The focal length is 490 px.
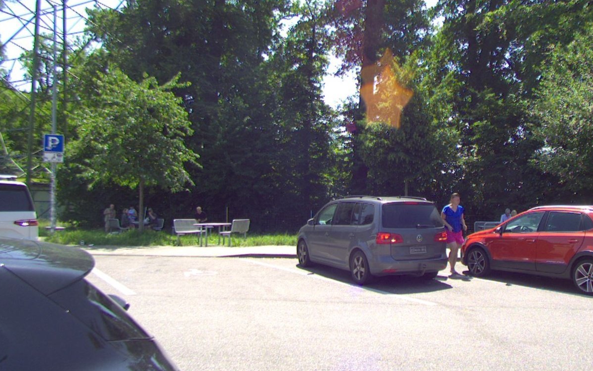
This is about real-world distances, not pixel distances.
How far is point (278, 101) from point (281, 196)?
20.2 feet

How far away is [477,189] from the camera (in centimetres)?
2473

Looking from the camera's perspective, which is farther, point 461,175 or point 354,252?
point 461,175

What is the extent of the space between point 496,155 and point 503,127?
135 centimetres

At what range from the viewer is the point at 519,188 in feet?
78.3

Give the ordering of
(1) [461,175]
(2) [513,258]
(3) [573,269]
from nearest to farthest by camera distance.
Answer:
(3) [573,269], (2) [513,258], (1) [461,175]

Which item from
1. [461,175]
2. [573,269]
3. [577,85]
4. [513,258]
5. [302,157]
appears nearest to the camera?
[573,269]

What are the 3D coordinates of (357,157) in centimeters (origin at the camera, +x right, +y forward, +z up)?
(319, 2563, 141)

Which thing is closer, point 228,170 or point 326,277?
point 326,277

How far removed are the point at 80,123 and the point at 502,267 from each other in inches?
631

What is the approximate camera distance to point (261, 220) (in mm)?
28785

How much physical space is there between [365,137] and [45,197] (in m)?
31.5

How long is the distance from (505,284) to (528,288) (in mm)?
498

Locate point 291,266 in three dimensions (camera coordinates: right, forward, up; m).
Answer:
(-0.10, 11.48, -1.81)

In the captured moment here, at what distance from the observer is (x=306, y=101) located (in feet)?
88.7

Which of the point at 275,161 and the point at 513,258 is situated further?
the point at 275,161

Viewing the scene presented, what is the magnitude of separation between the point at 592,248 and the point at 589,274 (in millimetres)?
438

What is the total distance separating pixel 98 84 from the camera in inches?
730

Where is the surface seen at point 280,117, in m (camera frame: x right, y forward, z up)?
(-0.89, 30.01, 3.90)

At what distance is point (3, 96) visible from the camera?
56410 mm

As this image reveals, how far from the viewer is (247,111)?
27698 millimetres

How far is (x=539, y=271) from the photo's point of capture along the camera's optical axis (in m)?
8.58

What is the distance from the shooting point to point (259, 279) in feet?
31.2
